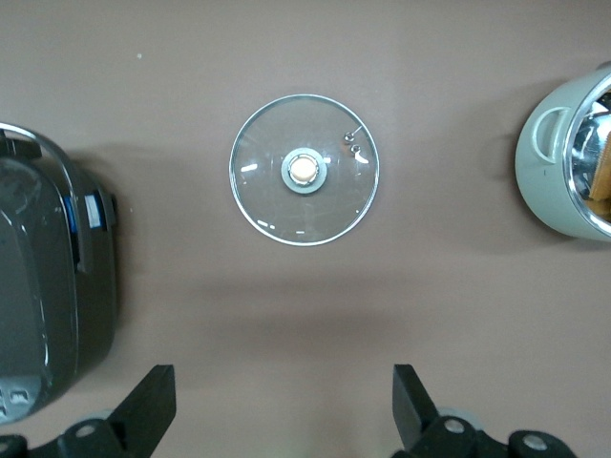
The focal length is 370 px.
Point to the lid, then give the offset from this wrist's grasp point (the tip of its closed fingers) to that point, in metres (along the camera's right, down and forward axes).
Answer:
(303,170), offset (0.003, -0.154, 0.375)

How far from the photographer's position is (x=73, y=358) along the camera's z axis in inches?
18.96

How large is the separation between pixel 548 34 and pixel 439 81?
179mm

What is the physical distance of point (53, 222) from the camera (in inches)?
17.80

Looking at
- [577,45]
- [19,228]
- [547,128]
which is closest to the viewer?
[19,228]

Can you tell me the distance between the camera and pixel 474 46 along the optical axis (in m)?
0.571

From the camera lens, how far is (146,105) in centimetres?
59.0

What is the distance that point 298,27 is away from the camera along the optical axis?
57.2cm

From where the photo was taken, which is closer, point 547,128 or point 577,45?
point 547,128

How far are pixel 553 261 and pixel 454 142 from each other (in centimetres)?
25.9

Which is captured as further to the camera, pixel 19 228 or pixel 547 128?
pixel 547 128

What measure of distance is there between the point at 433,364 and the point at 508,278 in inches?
7.56

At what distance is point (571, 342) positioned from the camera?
62.5 centimetres

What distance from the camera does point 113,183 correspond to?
0.606 metres

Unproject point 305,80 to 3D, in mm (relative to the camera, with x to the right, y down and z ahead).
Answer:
(-4, -241, 582)

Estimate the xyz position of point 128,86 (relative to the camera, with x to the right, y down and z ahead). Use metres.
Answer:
(-0.288, -0.235, 0.587)

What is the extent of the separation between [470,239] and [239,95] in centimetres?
44.2

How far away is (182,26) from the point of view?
1.884ft
